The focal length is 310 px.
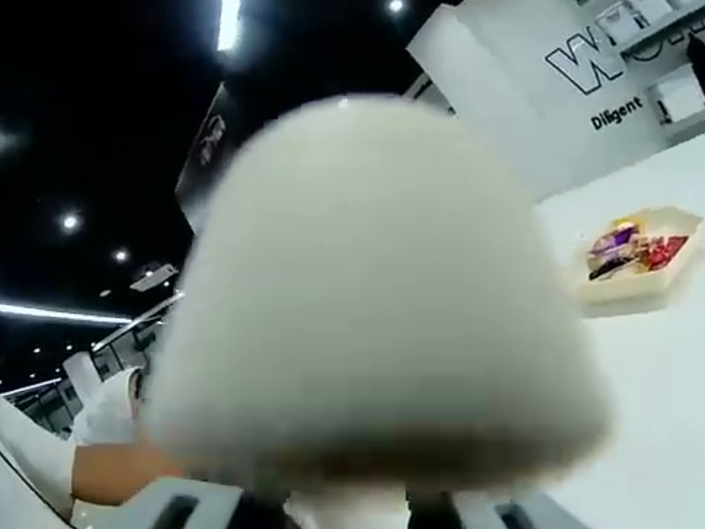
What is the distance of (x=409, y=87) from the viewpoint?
11.264 feet

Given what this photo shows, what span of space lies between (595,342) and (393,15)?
3.14 m

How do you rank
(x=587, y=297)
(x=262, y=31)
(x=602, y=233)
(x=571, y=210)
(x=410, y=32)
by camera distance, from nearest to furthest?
(x=587, y=297), (x=602, y=233), (x=571, y=210), (x=262, y=31), (x=410, y=32)

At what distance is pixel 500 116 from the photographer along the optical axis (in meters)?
2.15

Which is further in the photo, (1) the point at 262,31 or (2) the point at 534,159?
(2) the point at 534,159

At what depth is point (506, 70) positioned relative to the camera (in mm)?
1930

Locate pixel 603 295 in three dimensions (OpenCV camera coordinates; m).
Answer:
(0.256, 0.029, 0.232)

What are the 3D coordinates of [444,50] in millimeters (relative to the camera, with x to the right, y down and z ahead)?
(846, -1955, 2196)

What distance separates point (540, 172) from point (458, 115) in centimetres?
91.0

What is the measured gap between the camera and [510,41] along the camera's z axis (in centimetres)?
185.7

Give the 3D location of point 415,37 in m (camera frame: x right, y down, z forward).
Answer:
(0.625, -2.217, 2.331)

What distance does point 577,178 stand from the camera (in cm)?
196.0

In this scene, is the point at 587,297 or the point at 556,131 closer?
the point at 587,297

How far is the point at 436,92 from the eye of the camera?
10.248 ft

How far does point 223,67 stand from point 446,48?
6.388ft

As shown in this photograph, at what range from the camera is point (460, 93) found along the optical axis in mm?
2340

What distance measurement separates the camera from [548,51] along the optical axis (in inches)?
64.97

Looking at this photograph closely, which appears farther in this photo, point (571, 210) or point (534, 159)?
point (534, 159)

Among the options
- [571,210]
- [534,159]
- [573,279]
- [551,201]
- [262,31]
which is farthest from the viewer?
[534,159]

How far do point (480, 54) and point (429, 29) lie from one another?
58.5 centimetres

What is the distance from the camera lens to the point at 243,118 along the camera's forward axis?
0.69 m

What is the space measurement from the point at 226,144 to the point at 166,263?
4429 mm

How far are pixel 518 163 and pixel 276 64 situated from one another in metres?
2.27
